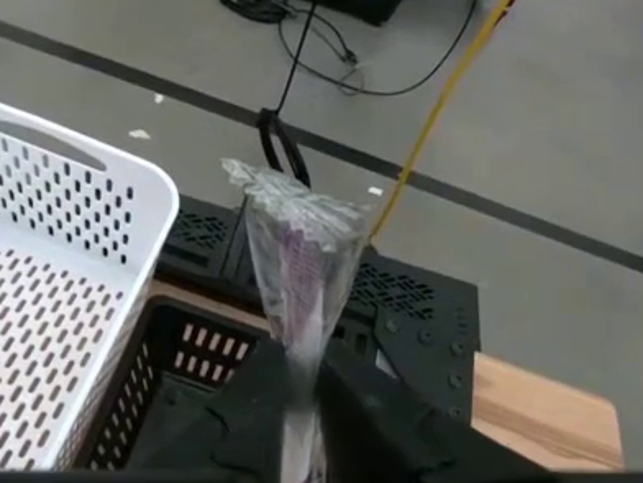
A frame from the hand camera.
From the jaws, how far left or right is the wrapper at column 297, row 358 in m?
0.001 m left
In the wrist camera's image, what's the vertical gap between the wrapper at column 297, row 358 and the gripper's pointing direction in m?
0.005 m up
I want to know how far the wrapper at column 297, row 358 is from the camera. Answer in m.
Approx. 0.100 m
